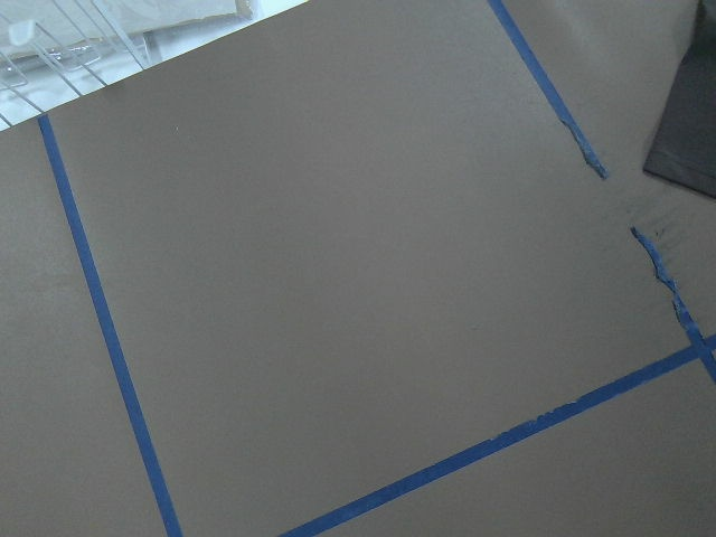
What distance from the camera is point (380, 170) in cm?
42.5

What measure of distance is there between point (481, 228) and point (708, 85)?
0.225m

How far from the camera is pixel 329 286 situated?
406 mm

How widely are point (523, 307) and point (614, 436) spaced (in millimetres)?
110

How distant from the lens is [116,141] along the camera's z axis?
44.5cm

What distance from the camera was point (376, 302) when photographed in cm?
40.1

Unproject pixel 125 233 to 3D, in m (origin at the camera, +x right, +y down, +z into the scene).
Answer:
(-0.191, -0.031, 0.426)

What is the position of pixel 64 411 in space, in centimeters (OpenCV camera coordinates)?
(-22.5, 10.7, 39.7)

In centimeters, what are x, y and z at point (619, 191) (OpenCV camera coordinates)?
(20.5, -6.3, 40.8)

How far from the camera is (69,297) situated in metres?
0.417

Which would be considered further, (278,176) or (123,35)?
(123,35)

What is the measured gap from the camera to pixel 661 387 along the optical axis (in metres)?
0.374

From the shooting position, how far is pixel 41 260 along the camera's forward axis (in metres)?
0.425

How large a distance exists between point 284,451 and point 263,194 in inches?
7.94

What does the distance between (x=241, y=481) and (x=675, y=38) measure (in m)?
0.498

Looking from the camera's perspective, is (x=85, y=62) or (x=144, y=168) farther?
(x=85, y=62)

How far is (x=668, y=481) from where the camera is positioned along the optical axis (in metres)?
0.360

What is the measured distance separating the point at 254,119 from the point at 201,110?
4.7 centimetres

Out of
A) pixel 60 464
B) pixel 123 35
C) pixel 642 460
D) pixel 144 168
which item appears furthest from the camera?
pixel 123 35

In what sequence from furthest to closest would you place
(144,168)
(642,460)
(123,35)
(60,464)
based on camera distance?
1. (123,35)
2. (144,168)
3. (60,464)
4. (642,460)

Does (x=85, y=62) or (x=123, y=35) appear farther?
(x=85, y=62)

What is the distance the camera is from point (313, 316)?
40.2cm

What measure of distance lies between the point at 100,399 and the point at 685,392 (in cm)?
43.3
